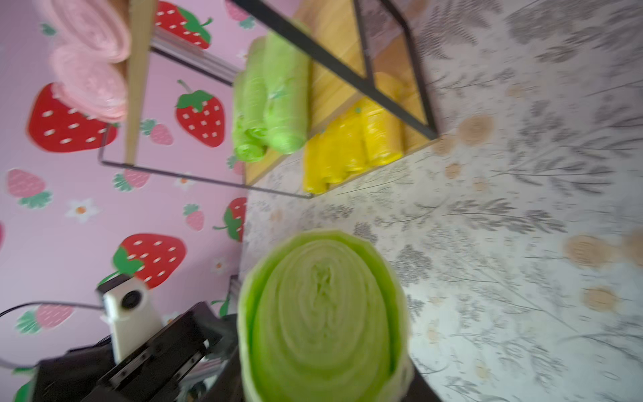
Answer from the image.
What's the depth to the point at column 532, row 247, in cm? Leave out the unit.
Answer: 24
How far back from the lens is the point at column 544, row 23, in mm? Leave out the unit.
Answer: 259
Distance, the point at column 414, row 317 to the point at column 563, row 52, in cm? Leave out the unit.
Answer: 35
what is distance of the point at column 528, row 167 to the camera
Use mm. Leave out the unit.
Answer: 255
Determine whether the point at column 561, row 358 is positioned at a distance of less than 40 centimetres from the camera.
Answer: Yes
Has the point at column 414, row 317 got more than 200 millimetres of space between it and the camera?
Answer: Yes
